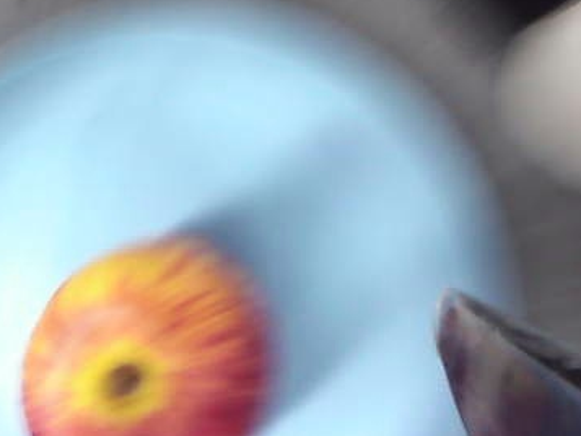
what in-plane offset gets the end effector aligned with the apple at pixel x=148, y=357 in the wrist cam view
In cm, please. Return JSON. Count right and down as positive.
Answer: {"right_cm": -0.9, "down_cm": 3.5}
Estimate the left/right move needed to align the gripper with the blue plate at pixel x=140, y=117. In cm, please. Return JSON. Count right as positive.
Answer: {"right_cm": -1.6}
how far in front of the tool tip is the apple at pixel x=148, y=357, along the approach
In cm, please. Return JSON.
Answer: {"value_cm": 3.5}
